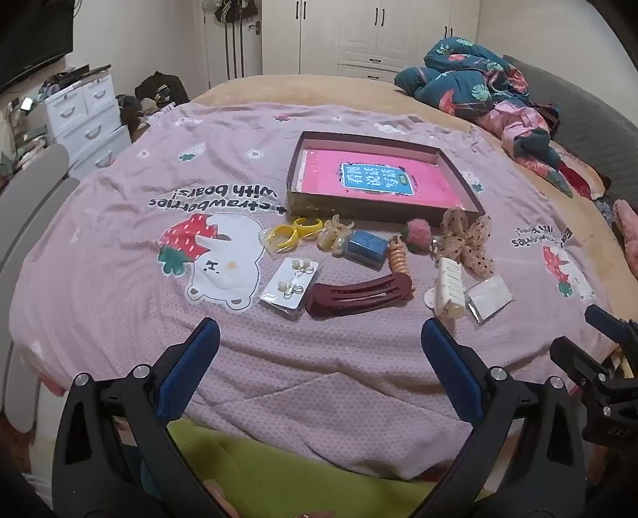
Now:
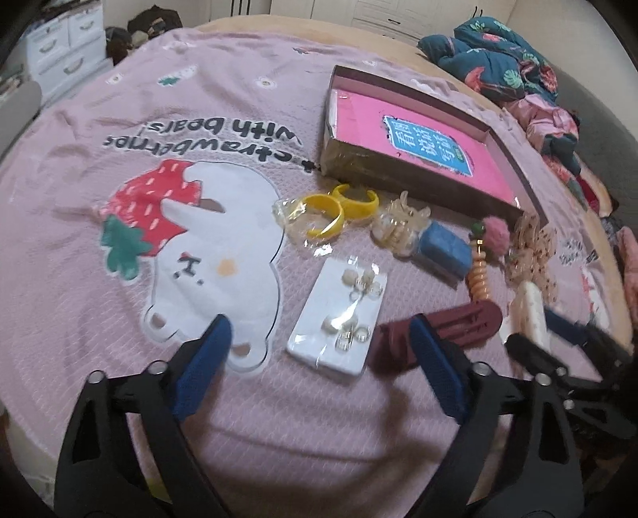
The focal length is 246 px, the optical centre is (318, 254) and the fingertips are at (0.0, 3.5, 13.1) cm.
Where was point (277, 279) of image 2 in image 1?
[258, 269]
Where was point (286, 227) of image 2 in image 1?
[265, 245]
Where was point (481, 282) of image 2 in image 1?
[398, 263]
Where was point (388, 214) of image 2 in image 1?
[324, 229]
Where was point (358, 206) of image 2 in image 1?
[306, 228]
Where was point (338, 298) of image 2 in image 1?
[289, 275]
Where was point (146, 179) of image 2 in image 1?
[183, 225]
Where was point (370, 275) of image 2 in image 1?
[306, 262]
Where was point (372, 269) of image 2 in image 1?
[311, 260]
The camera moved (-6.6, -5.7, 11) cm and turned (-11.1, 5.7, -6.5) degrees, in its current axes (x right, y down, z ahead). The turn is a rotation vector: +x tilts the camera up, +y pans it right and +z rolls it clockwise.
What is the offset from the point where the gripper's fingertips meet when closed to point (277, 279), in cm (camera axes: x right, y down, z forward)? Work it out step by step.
Match in image 1: (258, 269)
Lens distortion: small
Without the rotation = (258, 269) rotated by (11.1, -5.7, 6.5) degrees = (232, 212)
Disparity in y = 212 - 279 = -67 px
Pixels from centre = 212 - 254 = -42 px
Depth = (focal length × move down - pixels from centre × move ahead) / disparity = (246 × (-5.7) - (-42) × 11) / (-67) = (-1402.2 - (-462)) / (-67) = -940.2 / (-67) = 14.0 cm
Right of the camera = (x - centre x) × depth / focal length = (277 - 318) × 14.0 / 246 = -2.3 cm
Down from the camera = (y - centre y) × depth / focal length = (279 - 254) × 14.0 / 246 = 1.4 cm
From the fingertips = (right, down, depth) - fingertips = (-2.3, 1.4, 14.0) - (0.0, 3.5, 13.1) = (-2.3, -2.1, 0.9) cm
Between the fingers? maybe
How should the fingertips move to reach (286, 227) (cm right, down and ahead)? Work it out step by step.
Match in image 1: (265, 245)
Lens distortion: small
Without the rotation = (265, 245) rotated by (11.1, -5.7, 6.5) degrees = (241, 188)
Disparity in x = 241 - 286 = -45 px
Pixels from centre = 241 - 318 = -77 px
Depth = (focal length × move right - pixels from centre × move ahead) / disparity = (246 × (-6.6) - (-77) × 11) / (-45) = (-1623.6 - (-847)) / (-45) = -776.6 / (-45) = 17.3 cm
Right of the camera = (x - centre x) × depth / focal length = (286 - 318) × 17.3 / 246 = -2.3 cm
Down from the camera = (y - centre y) × depth / focal length = (227 - 254) × 17.3 / 246 = -1.9 cm
From the fingertips = (right, down, depth) - fingertips = (-2.3, -1.9, 17.3) - (0.0, 3.5, 13.1) = (-2.3, -5.4, 4.2) cm
Between the fingers? no
